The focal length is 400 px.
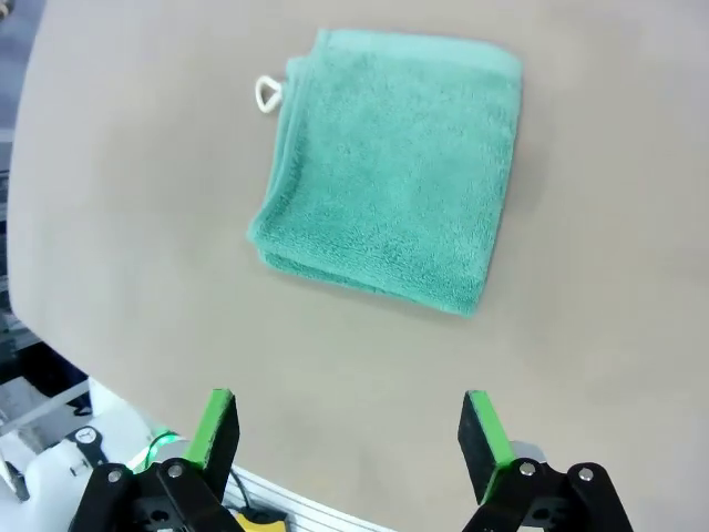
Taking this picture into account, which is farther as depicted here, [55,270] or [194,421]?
[55,270]

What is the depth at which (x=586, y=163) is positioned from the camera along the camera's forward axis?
9.52 inches

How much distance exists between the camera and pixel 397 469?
335mm

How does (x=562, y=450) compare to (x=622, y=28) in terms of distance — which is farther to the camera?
(x=562, y=450)

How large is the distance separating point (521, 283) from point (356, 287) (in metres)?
0.12

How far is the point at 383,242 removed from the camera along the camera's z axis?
11.10 inches

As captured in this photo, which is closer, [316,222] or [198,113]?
[316,222]

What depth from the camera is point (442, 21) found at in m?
0.25

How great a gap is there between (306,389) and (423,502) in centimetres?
15.7

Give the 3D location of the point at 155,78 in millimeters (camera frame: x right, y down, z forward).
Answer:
(-202, -198, 335)

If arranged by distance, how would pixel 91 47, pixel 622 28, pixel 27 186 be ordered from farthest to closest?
pixel 27 186
pixel 91 47
pixel 622 28

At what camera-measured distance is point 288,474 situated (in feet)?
1.24

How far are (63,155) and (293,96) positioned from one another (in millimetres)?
342

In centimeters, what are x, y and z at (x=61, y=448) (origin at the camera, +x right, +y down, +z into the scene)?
(-48.2, 28.4, 48.4)

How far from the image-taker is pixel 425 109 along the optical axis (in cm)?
26.7

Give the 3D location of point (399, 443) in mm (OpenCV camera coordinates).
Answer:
(38, 148, 329)

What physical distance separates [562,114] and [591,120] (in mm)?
22

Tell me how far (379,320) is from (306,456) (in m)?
0.16

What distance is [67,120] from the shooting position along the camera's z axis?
1.276ft

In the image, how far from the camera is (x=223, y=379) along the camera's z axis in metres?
0.38

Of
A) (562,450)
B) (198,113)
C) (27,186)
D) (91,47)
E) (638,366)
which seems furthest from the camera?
(27,186)

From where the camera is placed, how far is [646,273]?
241 millimetres

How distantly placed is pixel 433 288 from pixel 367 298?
0.06 m
